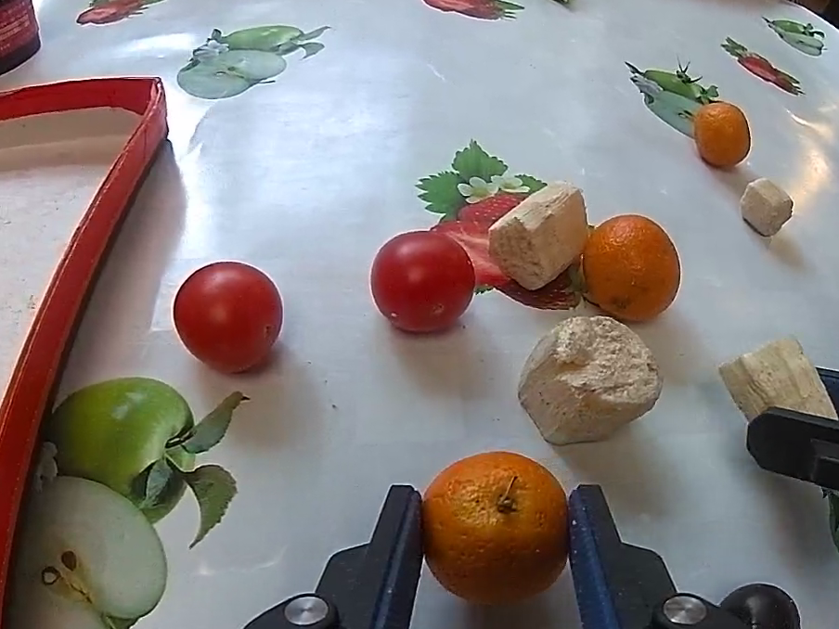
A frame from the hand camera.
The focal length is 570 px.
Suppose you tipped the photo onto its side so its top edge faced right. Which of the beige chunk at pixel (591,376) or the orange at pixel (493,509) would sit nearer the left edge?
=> the orange
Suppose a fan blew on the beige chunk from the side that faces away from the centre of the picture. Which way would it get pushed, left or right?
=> left
